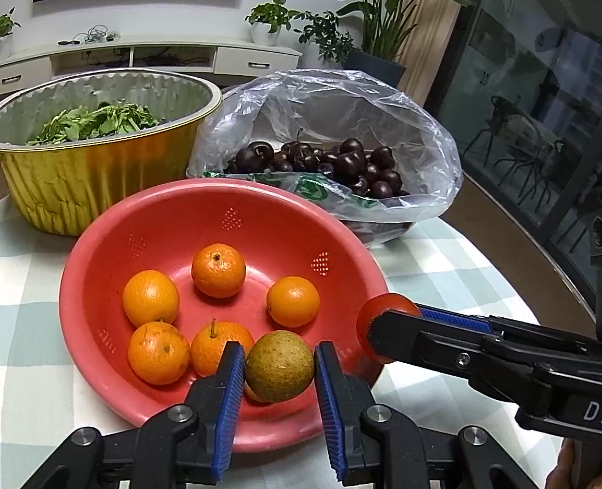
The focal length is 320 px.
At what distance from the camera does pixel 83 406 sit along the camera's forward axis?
0.460 ft

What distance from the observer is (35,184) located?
0.18 m

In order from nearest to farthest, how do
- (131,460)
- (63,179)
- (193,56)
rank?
(131,460), (63,179), (193,56)

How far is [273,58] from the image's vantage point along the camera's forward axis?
1776 mm

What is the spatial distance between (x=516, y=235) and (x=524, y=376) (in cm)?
227.9

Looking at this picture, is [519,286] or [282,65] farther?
[282,65]

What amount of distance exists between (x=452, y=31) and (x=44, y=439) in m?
3.10

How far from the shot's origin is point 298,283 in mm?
218

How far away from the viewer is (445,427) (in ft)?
0.64

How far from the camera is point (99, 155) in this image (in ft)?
0.60

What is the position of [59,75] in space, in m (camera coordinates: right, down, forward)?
(-1.398, -1.056, 1.313)

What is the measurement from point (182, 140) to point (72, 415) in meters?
0.22

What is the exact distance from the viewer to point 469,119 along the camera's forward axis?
97.25 inches

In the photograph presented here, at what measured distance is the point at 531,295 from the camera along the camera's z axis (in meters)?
1.38

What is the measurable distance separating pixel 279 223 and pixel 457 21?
114.31 inches

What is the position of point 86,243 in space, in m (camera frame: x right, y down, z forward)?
(-0.129, -0.003, 0.163)

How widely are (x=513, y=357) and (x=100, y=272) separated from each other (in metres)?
0.21

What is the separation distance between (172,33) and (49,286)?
2.15 meters

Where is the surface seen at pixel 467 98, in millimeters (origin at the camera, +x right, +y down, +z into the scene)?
(1514, -1342, 2428)

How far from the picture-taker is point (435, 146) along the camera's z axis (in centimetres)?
28.1

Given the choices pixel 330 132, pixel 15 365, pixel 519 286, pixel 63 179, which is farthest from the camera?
pixel 519 286

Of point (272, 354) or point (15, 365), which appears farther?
point (15, 365)

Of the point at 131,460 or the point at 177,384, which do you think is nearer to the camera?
the point at 131,460
